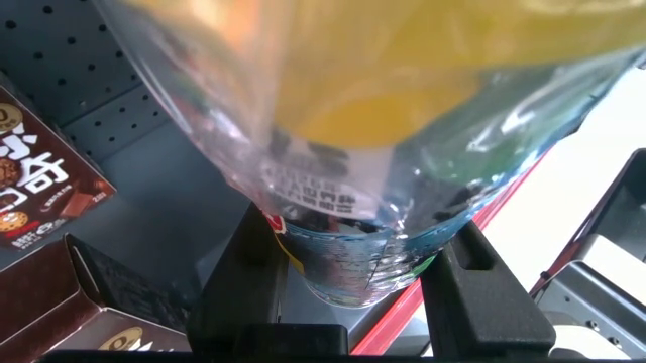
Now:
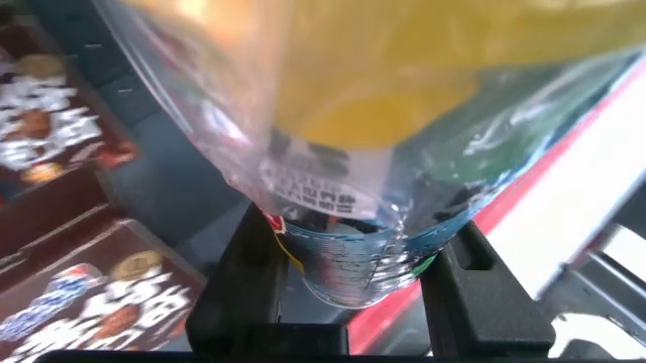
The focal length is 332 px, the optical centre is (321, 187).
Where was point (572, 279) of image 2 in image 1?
[554, 289]
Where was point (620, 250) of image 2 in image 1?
[597, 259]
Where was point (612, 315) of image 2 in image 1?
[594, 322]
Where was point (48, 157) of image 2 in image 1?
[16, 205]
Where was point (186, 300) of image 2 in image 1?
hidden
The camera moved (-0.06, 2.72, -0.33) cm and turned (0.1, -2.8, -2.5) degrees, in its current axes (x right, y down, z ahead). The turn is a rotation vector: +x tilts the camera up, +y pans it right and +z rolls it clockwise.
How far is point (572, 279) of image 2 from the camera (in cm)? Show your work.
Same point in image 1: (554, 289)
Lens distortion: small
With the camera's turn undone = (554, 289) rotated by (-0.1, 2.8, 2.5) degrees = (574, 304)
Shift in y = 304 - 279 = 25 px
Pixels from centre = 304 - 187 = 117 px
Depth = (focal length * move down - pixels from centre * move ahead) / shift = (332 * 2.72 - 117 * (-0.33)) / 25 = (903.04 - (-38.61)) / 25 = 941.65 / 25 = 37.7 cm
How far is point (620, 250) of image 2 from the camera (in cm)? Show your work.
Same point in image 1: (597, 259)
Lens distortion: small
With the camera's turn undone = (597, 259) rotated by (-0.1, 2.8, 2.5) degrees = (622, 276)
Shift in y = 276 - 250 = 26 px
Pixels from centre = 276 - 187 = 89 px
Depth = (focal length * move down - pixels from centre * move ahead) / shift = (332 * 2.72 - 89 * (-0.33)) / 26 = (903.04 - (-29.37)) / 26 = 932.41 / 26 = 35.9 cm
